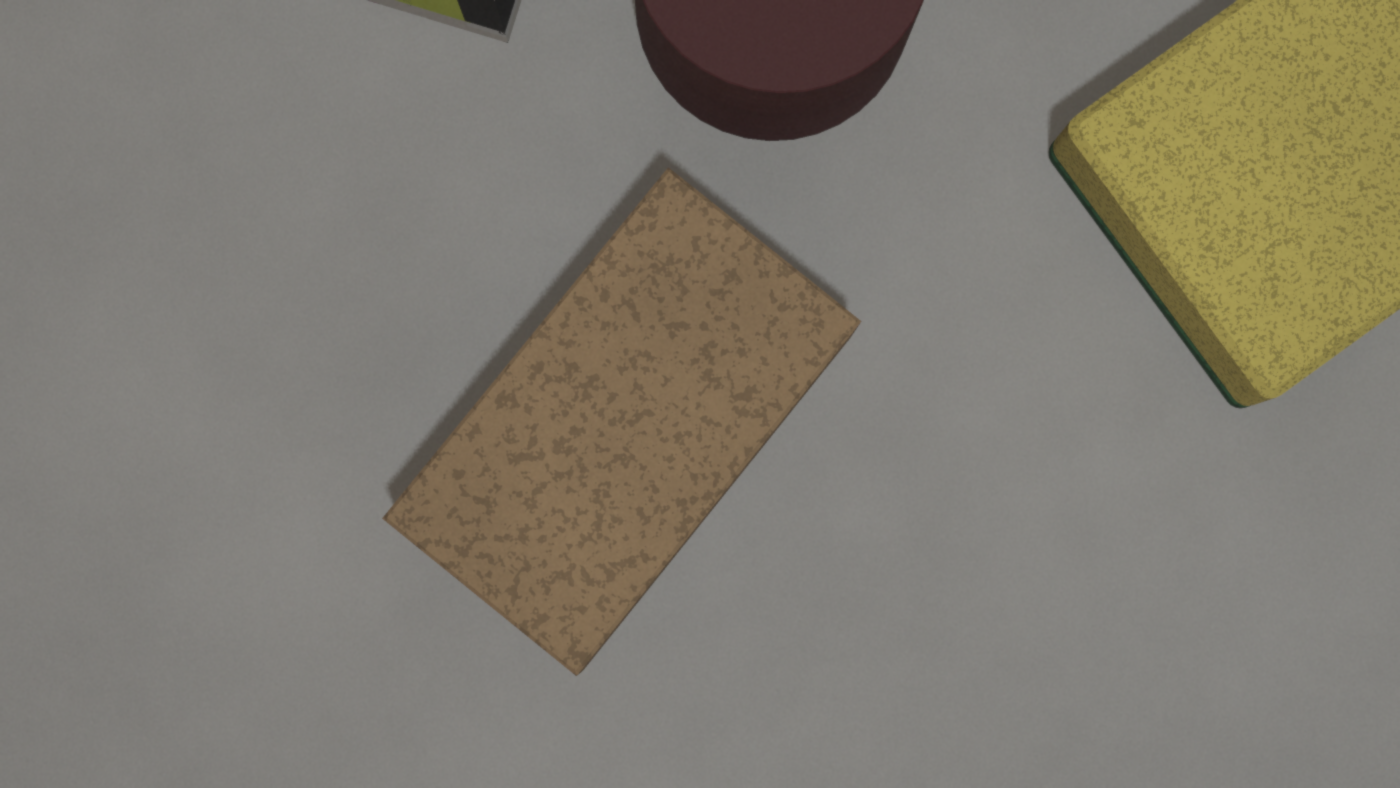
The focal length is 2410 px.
At what distance from the camera does the box at x=622, y=421 appear? Tell me briefly. -> 49.3 cm, roughly.
I want to know how far point x=398, y=166 is from the camera. Answer in a sentence. -> It's roughly 53.3 cm from the lens.
Give me the depth of point x=774, y=500. Tell me briefly. -> Estimated at 52.8 cm.
Distance, the box at x=622, y=421 to point x=416, y=129? Tell me briefly. -> Best guess: 9.0 cm.
What distance is point x=248, y=506 from the camera at? Tell me briefly. -> 52.7 cm, roughly.
Checking: how far is point x=446, y=426 from my camera right now? Answer in a sentence. -> It's 52.9 cm away.
What's the depth of point x=1349, y=543 in this frame? Tell me briefly. -> 52.8 cm.
